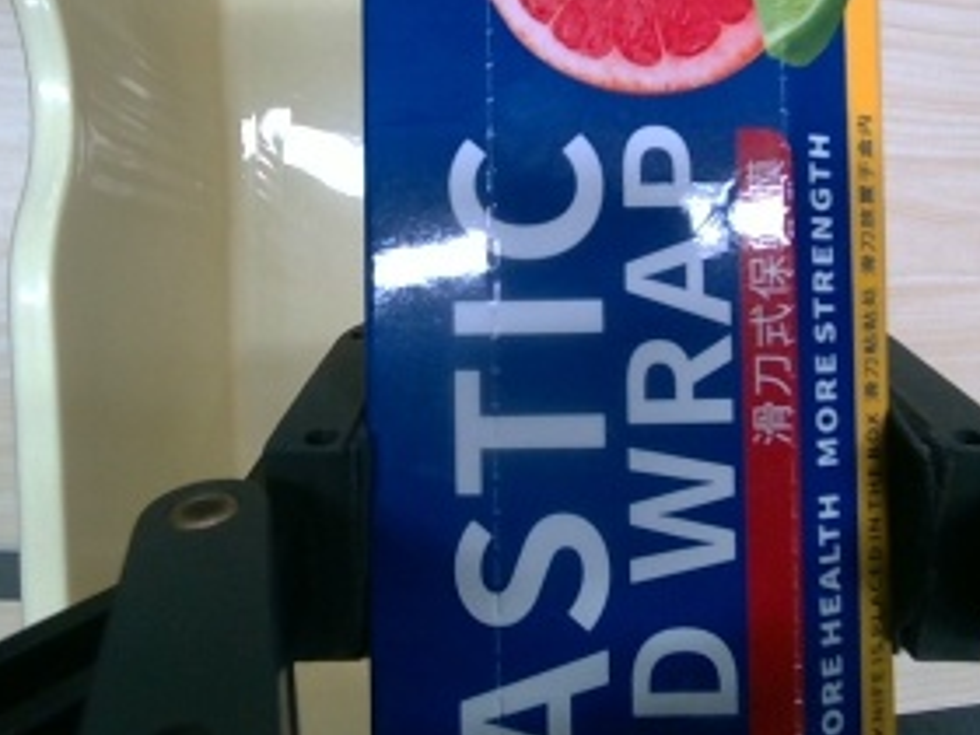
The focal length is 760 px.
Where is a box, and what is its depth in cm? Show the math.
Pixel: (628, 330)
Endpoints: (368, 323), (882, 317)
Apparent size = √((882 - 368)² + (323 - 317)²) = 514 px
Actual size ≈ 5.3 cm
Distance from the camera = focal length × actual size / apparent size = 760 × 5.3 / 514 = 7.8 cm
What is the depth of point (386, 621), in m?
0.08
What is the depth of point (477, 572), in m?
0.08
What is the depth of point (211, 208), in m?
0.30
